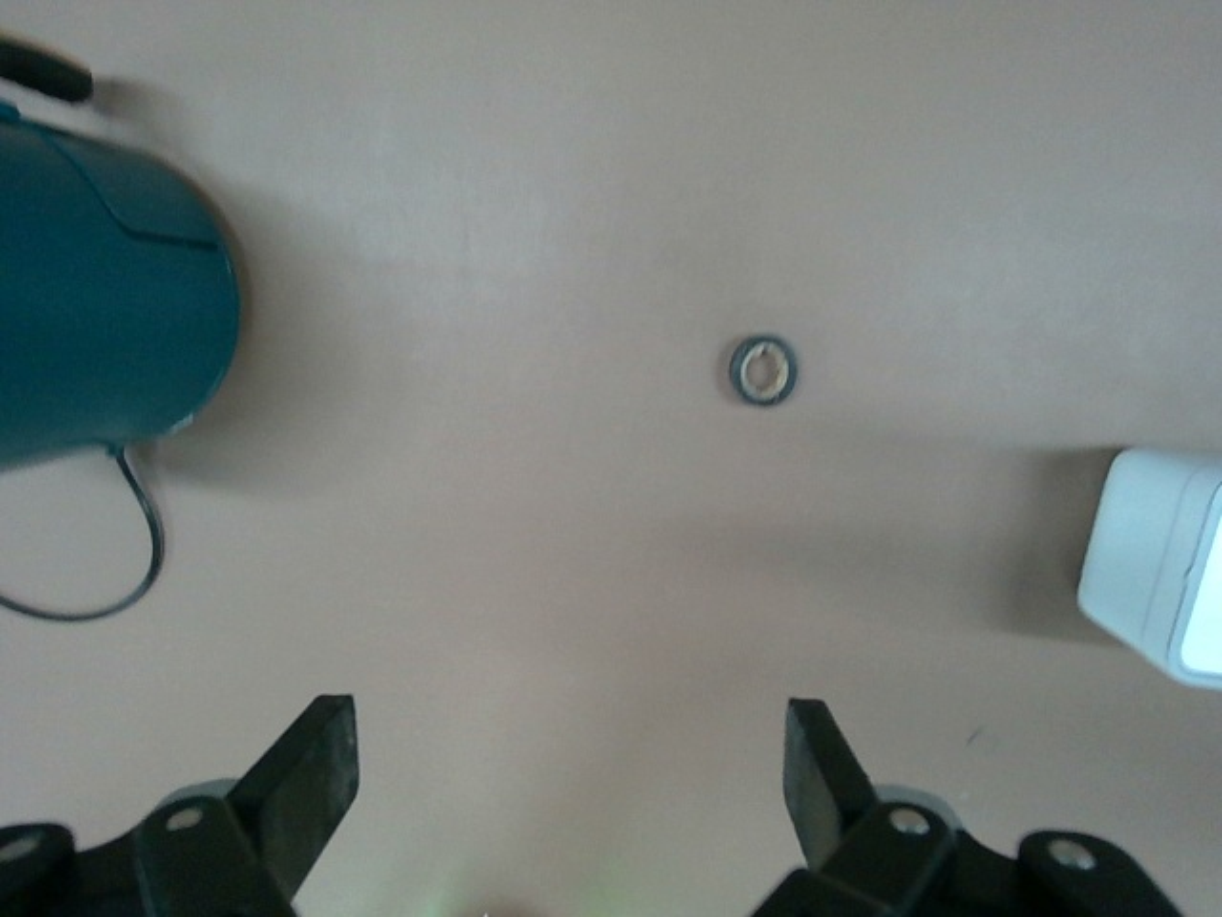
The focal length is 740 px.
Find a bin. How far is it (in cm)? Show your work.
Position in the image: (1165, 593)
Edge pixels: (1149, 449), (1149, 660)
Apparent size = 660 - 449 = 211 px
Physical size ~ 15.3 cm
Distance from the camera = focal length * physical size / apparent size = 740 * 15.3 / 211 = 53.7 cm
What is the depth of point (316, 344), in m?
0.58
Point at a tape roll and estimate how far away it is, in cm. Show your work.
Position in the image: (764, 369)
Edge pixels: (762, 335), (762, 405)
Apparent size = 405 - 335 = 70 px
Physical size ~ 5.5 cm
Distance from the camera = focal length * physical size / apparent size = 740 * 5.5 / 70 = 58.1 cm
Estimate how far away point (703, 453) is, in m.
0.59
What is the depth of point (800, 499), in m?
0.60
